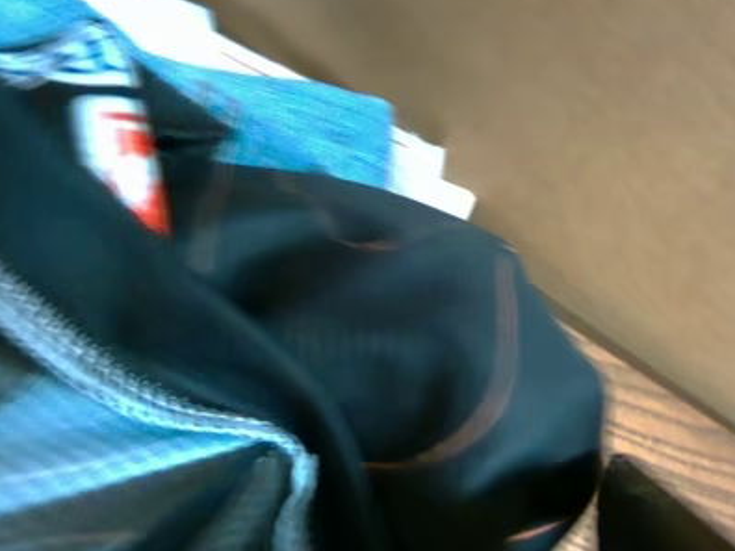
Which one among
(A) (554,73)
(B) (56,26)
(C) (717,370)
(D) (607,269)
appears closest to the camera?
(B) (56,26)

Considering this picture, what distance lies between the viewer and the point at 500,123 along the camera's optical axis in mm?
196

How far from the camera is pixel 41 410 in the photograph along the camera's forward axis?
8.8 cm

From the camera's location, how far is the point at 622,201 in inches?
7.72

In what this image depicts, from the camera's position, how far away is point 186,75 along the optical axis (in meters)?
0.14

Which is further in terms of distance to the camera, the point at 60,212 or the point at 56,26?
the point at 56,26

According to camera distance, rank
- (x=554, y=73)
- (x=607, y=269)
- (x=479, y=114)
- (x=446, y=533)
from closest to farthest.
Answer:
1. (x=446, y=533)
2. (x=554, y=73)
3. (x=479, y=114)
4. (x=607, y=269)

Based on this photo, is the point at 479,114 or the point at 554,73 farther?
the point at 479,114

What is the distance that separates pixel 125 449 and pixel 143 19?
0.17 meters

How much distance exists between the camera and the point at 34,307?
87 mm

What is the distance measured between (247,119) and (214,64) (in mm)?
76

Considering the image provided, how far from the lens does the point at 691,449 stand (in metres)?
0.28

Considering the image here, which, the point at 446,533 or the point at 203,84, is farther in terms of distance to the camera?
the point at 203,84

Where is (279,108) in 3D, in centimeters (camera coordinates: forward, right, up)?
(15.5, -2.2, 4.2)

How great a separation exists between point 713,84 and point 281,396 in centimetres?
12.8

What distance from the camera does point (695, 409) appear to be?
290mm

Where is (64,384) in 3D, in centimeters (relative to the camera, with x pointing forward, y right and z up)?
(8.8, -4.1, -1.5)

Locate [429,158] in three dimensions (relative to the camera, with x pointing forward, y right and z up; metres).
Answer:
(0.229, 0.024, 0.045)

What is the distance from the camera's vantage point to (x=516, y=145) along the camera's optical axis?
0.660 feet

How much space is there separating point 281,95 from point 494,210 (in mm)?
116

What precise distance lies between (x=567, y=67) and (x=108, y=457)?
0.466 feet

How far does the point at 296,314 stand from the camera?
0.310 feet

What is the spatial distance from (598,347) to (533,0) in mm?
179
